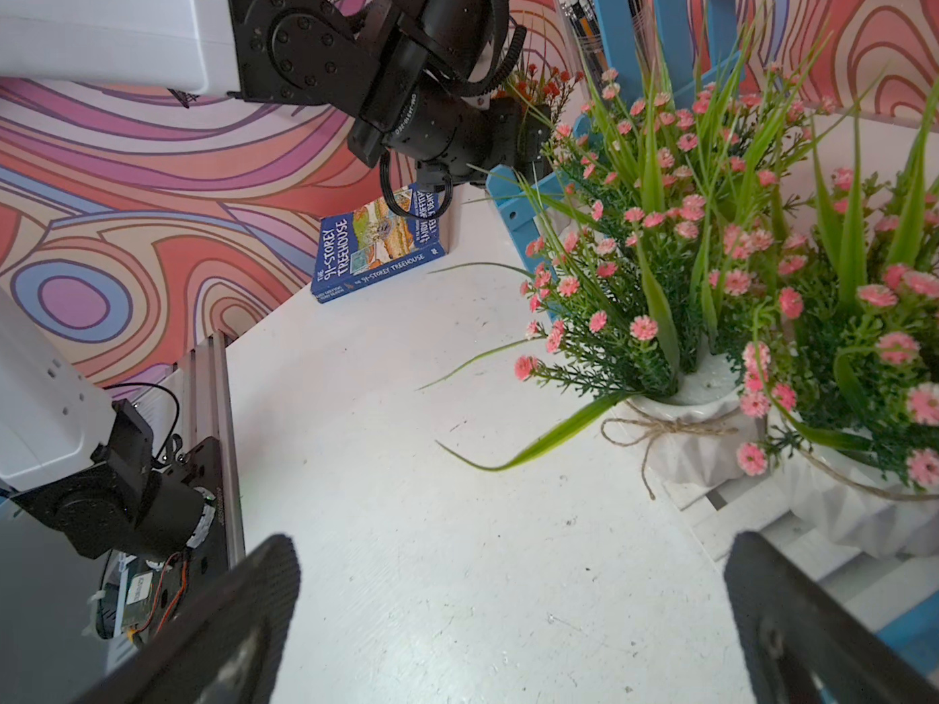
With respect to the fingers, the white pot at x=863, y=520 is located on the right.
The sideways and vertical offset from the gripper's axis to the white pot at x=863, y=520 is 0.16 meters right and 0.09 meters down.
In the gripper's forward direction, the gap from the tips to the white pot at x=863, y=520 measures 0.08 meters.
